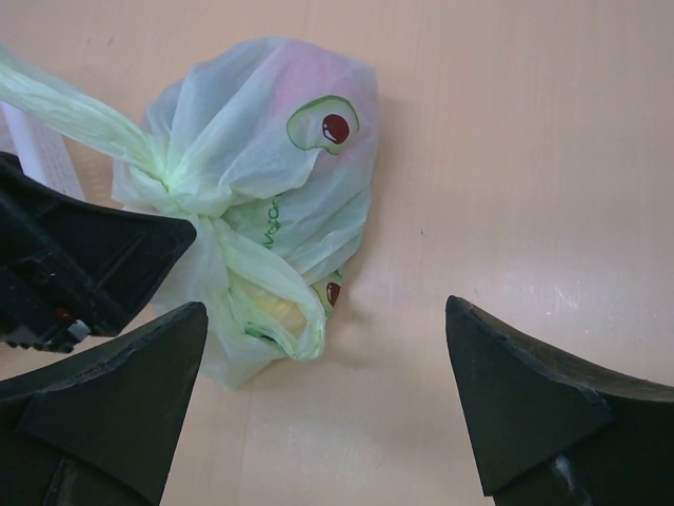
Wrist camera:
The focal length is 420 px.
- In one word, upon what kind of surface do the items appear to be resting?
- Table
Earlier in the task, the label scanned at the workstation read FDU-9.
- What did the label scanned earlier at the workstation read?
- FDU-9
- Nearer to camera: pixel [158, 175], or pixel [387, 402]?
- pixel [158, 175]
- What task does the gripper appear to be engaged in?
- Handling a knotted bag
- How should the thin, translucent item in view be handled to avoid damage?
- Grip it gently at the gathered knot so that the thin material does not tear.
- Now determine: pixel [170, 31] or the table near [507, 127], which is farther from the camera?
- pixel [170, 31]
